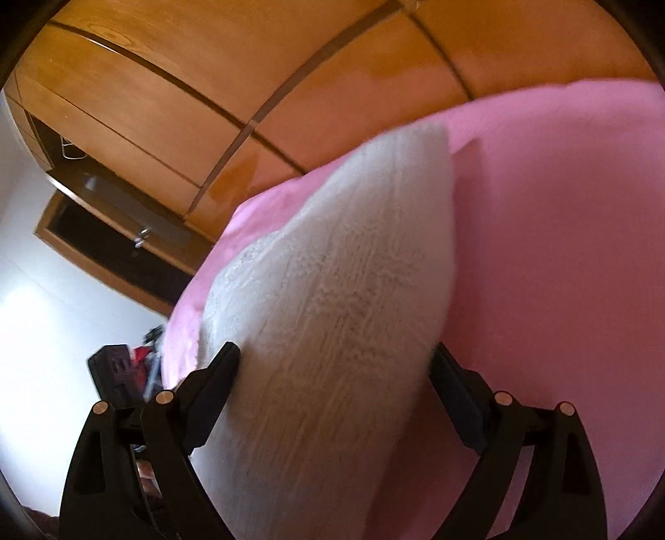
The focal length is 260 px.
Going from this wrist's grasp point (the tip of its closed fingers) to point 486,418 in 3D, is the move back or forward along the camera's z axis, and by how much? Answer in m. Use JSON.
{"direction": "back", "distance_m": 0.067}

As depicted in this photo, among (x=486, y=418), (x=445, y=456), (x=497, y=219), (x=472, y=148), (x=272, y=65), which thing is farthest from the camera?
(x=272, y=65)

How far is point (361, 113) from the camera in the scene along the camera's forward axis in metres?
0.36

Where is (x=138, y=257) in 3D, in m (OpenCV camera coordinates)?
(-1.446, -0.149, 1.488)

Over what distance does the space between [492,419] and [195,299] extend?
2.140 ft

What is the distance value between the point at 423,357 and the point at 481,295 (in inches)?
2.06

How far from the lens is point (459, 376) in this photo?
3.27 inches

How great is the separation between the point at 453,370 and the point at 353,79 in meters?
0.40

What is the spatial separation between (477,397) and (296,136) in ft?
1.68

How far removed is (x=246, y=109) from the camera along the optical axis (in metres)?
0.41

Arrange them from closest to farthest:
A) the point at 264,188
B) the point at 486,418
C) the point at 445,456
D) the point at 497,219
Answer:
the point at 486,418 → the point at 445,456 → the point at 497,219 → the point at 264,188

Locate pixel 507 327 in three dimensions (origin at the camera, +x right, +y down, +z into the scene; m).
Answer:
(0.088, 0.025, 0.105)

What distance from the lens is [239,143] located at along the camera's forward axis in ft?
1.64

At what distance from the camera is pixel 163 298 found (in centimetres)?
172.1

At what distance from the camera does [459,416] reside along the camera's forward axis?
0.250 ft

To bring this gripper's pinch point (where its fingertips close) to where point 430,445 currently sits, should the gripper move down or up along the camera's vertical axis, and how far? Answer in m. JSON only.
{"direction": "down", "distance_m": 0.048}

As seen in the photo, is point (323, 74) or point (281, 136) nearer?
point (323, 74)

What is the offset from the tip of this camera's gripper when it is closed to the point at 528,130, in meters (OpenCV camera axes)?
(0.165, -0.161, 0.012)

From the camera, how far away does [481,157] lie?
0.557 ft

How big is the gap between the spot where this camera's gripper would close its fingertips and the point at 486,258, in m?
0.10

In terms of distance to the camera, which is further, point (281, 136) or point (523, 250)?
point (281, 136)

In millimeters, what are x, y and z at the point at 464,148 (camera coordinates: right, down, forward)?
(121, -118, 190)

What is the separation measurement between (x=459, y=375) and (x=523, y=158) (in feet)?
0.55

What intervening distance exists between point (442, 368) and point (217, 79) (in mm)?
556

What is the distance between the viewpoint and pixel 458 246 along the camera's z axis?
0.498ft

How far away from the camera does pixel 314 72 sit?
306mm
